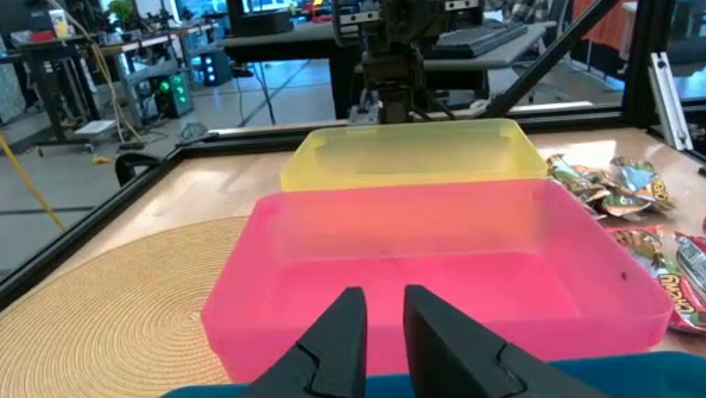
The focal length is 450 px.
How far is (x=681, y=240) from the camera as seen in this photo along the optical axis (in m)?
0.367

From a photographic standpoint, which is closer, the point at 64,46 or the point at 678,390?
the point at 678,390

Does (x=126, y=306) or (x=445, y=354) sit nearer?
(x=445, y=354)

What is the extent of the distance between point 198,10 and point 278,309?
16.623ft

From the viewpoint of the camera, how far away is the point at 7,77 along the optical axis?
4.405 m

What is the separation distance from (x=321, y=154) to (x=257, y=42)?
2.316ft

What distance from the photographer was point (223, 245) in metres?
0.466

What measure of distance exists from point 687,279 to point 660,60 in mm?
420

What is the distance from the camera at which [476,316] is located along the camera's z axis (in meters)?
0.324

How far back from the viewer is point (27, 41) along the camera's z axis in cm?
366.9

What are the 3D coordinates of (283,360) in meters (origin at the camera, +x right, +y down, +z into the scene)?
(-0.011, 0.025, 0.068)

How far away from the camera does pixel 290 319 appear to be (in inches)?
13.34

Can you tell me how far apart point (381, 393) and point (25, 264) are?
436 mm

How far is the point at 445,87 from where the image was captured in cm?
98.7

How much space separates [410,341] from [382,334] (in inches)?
5.54

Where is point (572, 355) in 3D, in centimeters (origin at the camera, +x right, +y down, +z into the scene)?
(11.3, 8.1, 23.1)

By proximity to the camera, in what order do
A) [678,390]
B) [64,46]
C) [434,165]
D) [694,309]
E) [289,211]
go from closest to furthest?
[678,390] < [694,309] < [289,211] < [434,165] < [64,46]

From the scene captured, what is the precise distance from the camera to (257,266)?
34.5 cm

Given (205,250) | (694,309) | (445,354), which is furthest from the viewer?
(205,250)

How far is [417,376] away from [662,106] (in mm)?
681

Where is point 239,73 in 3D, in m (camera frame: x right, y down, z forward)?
(-0.323, -0.354, 1.287)

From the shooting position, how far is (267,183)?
623mm

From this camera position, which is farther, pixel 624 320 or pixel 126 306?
pixel 126 306
